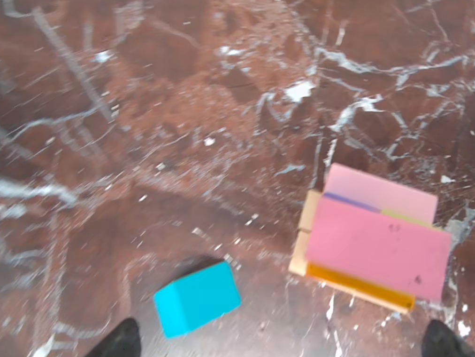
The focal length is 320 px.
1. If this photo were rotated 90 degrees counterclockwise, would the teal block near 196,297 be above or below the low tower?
Below
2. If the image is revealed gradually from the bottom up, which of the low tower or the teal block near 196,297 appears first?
The teal block
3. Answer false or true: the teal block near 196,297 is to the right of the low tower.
False
